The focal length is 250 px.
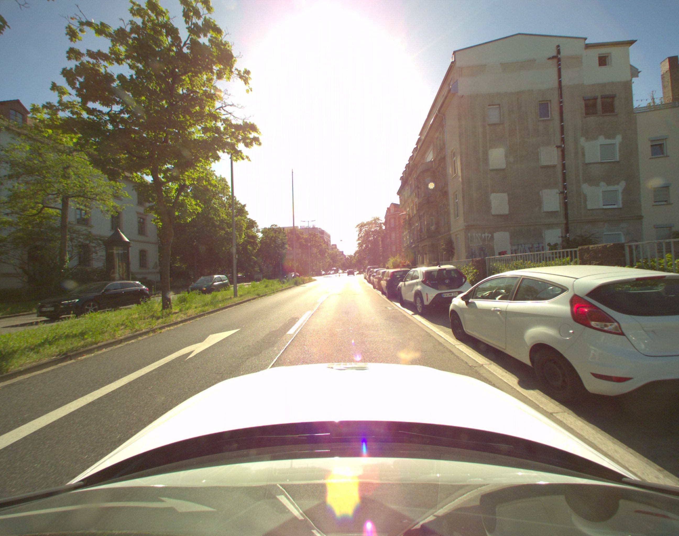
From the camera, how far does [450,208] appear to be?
2390cm

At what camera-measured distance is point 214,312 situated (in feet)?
31.0

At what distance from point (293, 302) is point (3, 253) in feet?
63.6

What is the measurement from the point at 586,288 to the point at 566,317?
16.0 inches

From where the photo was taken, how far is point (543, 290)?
3374 mm

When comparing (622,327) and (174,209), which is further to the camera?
(174,209)

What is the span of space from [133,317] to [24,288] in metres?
19.4

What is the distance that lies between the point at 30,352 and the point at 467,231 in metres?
22.7

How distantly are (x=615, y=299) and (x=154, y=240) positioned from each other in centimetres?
4309

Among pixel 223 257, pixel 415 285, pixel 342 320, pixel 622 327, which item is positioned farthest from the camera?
pixel 223 257

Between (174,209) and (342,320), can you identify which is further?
(174,209)

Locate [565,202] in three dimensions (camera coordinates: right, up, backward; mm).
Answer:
(17569, 5004, -20131)

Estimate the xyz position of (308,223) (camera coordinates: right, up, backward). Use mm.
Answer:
(-5437, 6517, -38863)

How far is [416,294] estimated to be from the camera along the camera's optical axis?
844 centimetres

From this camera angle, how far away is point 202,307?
972 centimetres

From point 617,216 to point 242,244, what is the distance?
46960 millimetres

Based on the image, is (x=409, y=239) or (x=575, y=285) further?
(x=409, y=239)

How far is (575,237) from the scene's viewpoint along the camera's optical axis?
65.8 ft

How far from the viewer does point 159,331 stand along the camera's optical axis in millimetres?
6488

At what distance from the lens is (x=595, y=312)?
103 inches

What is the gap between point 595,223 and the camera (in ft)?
65.5

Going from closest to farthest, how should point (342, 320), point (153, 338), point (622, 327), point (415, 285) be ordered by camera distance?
point (622, 327), point (153, 338), point (342, 320), point (415, 285)

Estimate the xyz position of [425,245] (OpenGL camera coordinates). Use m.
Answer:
(9.26, 2.37, -28.88)
